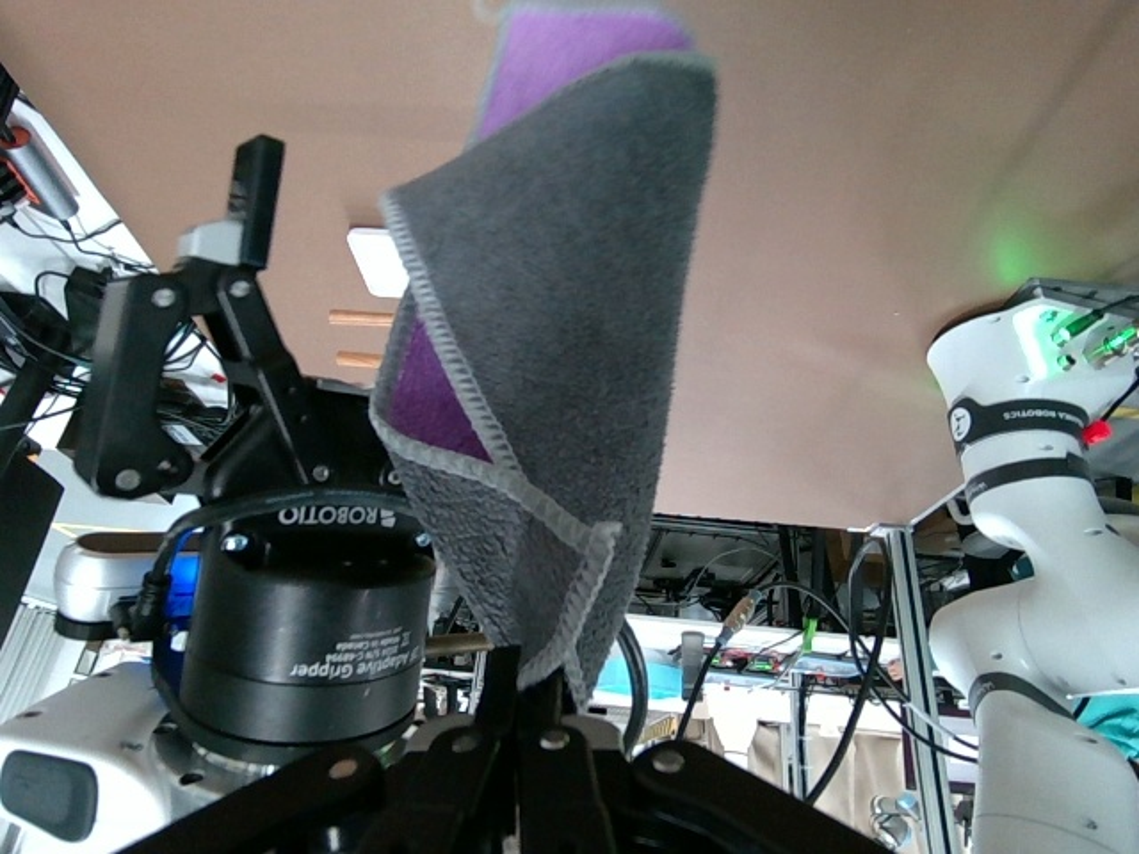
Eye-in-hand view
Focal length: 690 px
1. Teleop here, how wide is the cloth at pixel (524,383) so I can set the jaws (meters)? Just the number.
0.069
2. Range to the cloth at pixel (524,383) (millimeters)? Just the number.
159
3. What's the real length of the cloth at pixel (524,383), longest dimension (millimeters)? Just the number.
137
